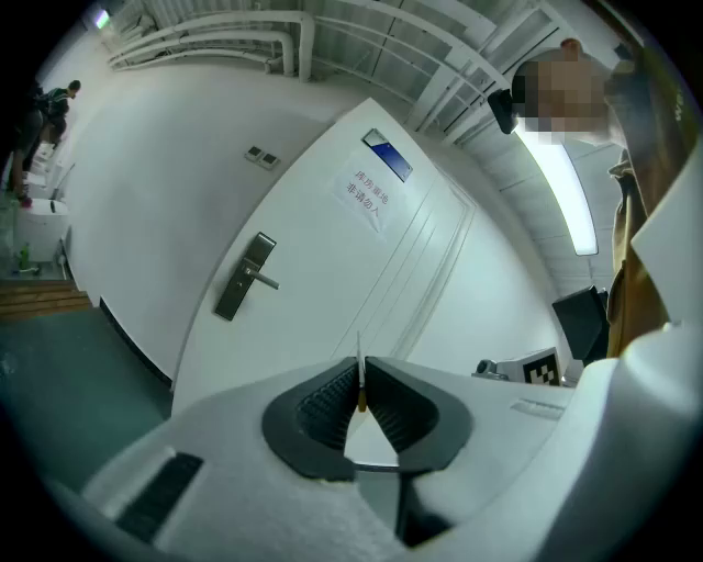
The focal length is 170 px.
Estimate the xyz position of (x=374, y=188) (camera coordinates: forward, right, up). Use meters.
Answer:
(0.682, 0.096, 0.410)

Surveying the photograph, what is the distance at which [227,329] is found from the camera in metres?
0.522

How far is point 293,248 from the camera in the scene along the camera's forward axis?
58.8 cm

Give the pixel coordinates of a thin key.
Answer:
(359, 357)

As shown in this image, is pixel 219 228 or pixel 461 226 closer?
pixel 219 228

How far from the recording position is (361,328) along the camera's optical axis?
77.6cm

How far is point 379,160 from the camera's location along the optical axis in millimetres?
668

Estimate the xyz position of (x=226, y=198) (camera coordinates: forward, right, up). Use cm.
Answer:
(68.4, -64.8, 42.2)

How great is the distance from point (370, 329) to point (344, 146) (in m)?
0.852

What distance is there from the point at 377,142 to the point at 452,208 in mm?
627

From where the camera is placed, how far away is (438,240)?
2.998 ft

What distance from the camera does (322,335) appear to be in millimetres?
693

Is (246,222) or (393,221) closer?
(246,222)

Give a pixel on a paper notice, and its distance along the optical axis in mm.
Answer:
(366, 195), 672 mm

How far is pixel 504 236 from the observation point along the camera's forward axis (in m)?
1.080

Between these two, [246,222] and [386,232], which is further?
[386,232]

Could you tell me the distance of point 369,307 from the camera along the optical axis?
0.776 meters

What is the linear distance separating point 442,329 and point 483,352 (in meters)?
0.528

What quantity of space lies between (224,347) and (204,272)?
412 mm
